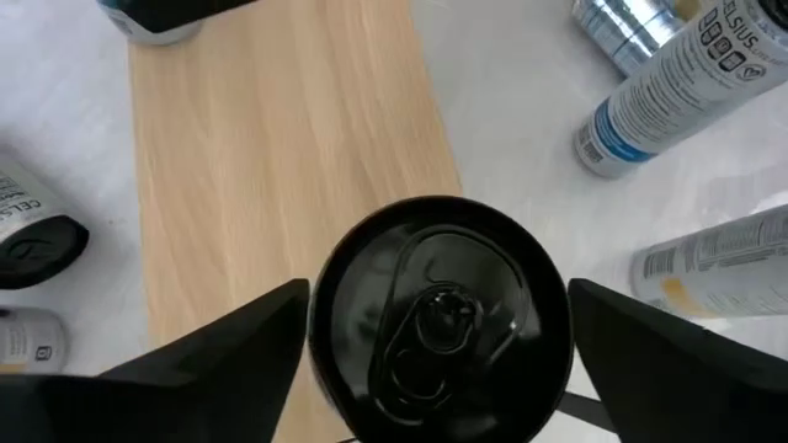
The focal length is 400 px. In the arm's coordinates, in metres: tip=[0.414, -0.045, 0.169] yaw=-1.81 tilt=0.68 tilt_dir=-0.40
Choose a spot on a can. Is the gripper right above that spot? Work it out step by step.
Can: at (720, 63)
Going straight down, the gripper lands at: (434, 294)
Offset right in the picture ~ 0.158 m
Offset up in the picture ~ 0.124 m
Picture right, in the arm's axes = (cos(yaw), sin(yaw)) = (cos(-1.81), sin(-1.81)) = (-0.237, -0.972)
Picture up, in the arm's axes = (-sin(yaw), cos(yaw)) = (0.972, -0.237)
Move = offset right * picture right + offset up * picture up = 0.158 * (-0.237, -0.972) + 0.124 * (0.972, -0.237) = (0.083, -0.183) m
New position = tip + move = (0.414, -0.045) + (0.083, -0.183) = (0.497, -0.228) m
Length of the move = sqrt(0.083**2 + (-0.183)**2) = 0.201 m
Lined up (within 0.02 m)? 0.201 >= 0.02, so no
